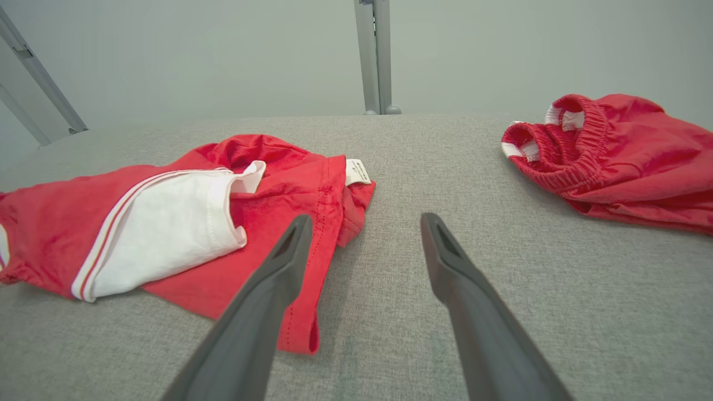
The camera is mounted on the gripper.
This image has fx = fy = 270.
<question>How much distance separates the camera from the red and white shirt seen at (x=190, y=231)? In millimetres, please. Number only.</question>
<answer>169</answer>
